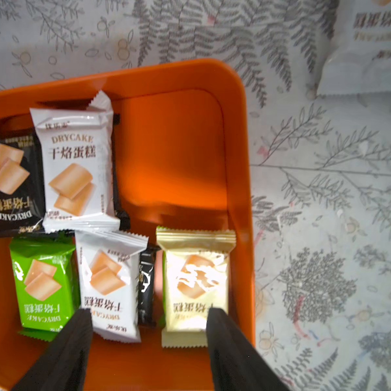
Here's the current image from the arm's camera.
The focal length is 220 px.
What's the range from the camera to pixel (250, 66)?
6.6 in.
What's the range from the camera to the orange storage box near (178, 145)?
6.7 in.
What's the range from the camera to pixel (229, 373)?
3.0 in.
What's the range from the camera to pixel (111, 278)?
5.8 in.
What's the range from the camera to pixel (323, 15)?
6.6 in.
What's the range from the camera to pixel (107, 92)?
5.3 in.
